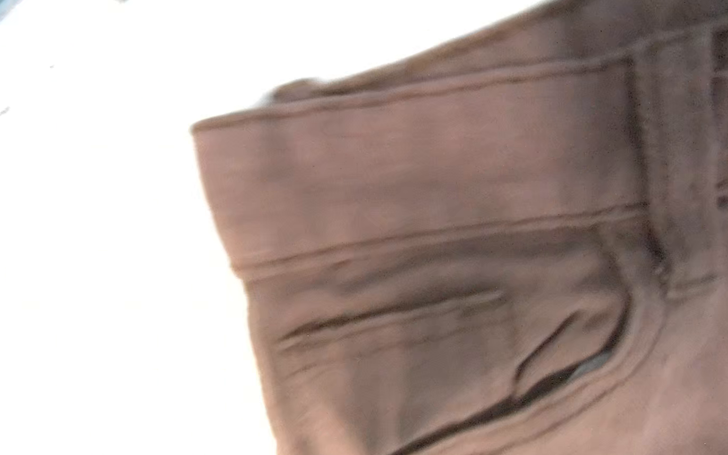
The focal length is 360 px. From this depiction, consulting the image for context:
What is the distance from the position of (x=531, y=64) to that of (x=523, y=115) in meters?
0.012

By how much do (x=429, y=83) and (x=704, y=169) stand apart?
82 mm

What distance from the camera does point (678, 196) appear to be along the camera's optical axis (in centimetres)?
9.9

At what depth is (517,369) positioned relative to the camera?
10.9 centimetres

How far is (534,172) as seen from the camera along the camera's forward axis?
10.8 centimetres

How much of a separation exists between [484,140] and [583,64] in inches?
1.27

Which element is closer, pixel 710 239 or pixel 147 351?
pixel 710 239

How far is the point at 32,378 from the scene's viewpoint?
0.396 ft

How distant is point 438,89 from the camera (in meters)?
0.108

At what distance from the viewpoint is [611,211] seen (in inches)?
4.12

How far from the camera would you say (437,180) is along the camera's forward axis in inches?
4.34

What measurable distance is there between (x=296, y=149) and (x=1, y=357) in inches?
4.74

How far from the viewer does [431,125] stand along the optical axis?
0.354 feet

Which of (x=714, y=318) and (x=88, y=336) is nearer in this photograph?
(x=714, y=318)

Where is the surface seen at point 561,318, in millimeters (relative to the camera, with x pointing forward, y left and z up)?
(110, -65, -28)

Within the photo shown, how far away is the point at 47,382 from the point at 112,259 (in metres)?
0.048

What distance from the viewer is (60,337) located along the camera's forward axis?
0.392 ft

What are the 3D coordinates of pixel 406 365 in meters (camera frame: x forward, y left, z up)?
(0.105, -0.013, -0.041)

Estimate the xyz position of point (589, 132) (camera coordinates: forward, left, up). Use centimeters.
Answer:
(10.5, -6.5, 2.5)
